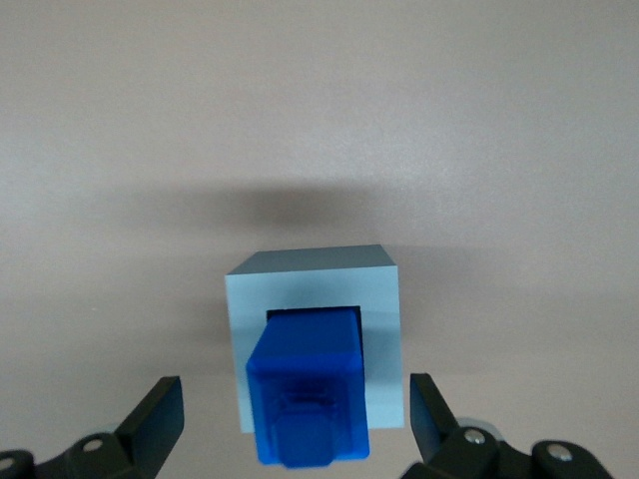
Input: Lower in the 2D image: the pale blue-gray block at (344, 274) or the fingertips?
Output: the fingertips
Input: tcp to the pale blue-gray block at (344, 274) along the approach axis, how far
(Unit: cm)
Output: 5.2
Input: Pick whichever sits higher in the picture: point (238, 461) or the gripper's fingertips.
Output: the gripper's fingertips
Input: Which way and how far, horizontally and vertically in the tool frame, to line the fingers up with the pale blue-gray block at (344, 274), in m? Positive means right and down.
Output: (0.021, -0.029)
